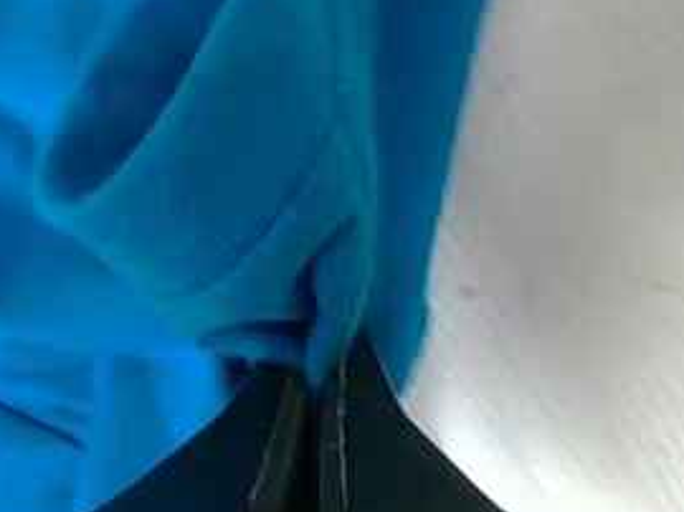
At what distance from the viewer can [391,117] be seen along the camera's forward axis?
0.16 metres

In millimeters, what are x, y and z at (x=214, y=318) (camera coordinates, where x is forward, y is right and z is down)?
(135, -17, 8)

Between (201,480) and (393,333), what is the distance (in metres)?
0.09

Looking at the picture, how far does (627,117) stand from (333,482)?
0.333 ft

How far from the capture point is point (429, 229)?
0.17m

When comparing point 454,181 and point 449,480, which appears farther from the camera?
point 454,181

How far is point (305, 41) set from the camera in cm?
13.5

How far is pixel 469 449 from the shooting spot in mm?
186

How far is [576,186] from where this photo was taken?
0.17 metres

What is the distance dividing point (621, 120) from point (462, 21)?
3.2cm

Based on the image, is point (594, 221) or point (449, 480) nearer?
point (449, 480)

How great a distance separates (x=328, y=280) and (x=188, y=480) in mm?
51

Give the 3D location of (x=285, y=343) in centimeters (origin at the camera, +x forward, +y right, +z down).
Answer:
(13.6, -0.8, 1.2)

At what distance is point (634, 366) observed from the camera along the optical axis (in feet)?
0.58

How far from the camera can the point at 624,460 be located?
183 millimetres

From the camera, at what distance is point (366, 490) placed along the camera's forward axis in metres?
0.09

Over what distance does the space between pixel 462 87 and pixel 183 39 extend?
0.05 meters

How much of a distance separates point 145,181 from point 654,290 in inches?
3.64

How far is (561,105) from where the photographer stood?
0.17 meters

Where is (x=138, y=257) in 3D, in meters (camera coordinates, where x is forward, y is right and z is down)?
(0.133, -0.027, 0.000)
